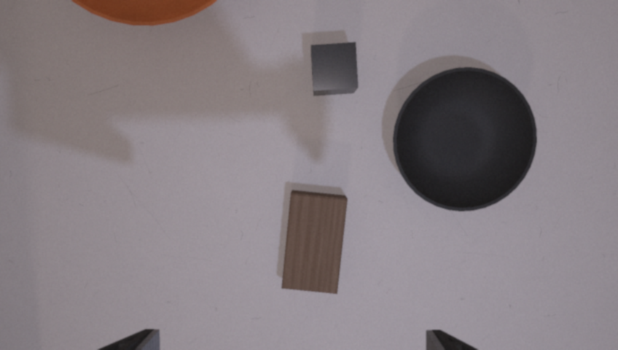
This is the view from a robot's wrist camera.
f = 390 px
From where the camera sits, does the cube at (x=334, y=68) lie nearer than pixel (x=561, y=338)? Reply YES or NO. YES
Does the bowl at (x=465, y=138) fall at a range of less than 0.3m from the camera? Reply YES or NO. NO
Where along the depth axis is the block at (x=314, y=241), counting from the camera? roughly 0.340m
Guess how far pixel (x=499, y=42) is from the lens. roughly 0.350m
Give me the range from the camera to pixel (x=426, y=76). roughly 0.353m
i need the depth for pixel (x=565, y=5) roughly 0.347m
